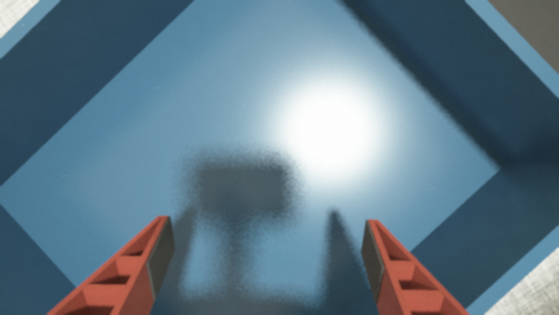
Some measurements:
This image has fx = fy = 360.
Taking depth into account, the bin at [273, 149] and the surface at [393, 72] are 7.2 cm apart.
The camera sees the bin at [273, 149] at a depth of 18.6 cm.
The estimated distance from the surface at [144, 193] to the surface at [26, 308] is 6.8 cm.
